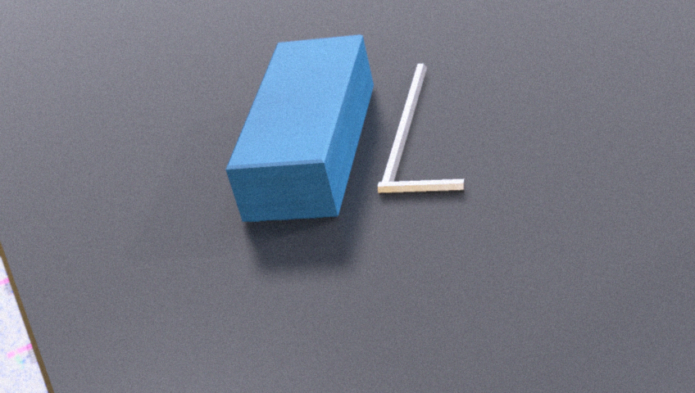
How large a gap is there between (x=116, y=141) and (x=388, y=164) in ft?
0.394

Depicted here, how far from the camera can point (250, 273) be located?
386 mm

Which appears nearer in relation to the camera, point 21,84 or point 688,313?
point 688,313

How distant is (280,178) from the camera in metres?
0.393

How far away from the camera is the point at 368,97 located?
1.484 feet

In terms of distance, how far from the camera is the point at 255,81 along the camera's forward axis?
1.593 feet

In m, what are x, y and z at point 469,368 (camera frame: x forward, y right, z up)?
(0.331, 0.034, -0.048)

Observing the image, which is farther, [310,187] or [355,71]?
[355,71]

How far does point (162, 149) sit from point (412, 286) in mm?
138

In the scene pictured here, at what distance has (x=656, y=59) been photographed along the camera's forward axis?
43.8 centimetres

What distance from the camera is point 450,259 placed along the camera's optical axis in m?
0.371

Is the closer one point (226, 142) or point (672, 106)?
point (672, 106)

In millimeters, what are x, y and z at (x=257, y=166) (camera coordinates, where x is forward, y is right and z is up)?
(392, -30, 10)

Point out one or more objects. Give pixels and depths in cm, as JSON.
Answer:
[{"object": "hex key", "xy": [398, 147], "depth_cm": 41.9}]

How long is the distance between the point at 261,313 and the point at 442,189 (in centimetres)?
7.5

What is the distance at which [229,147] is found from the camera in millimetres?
449

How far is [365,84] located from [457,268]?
107mm

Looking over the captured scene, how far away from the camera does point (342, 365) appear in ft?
1.124
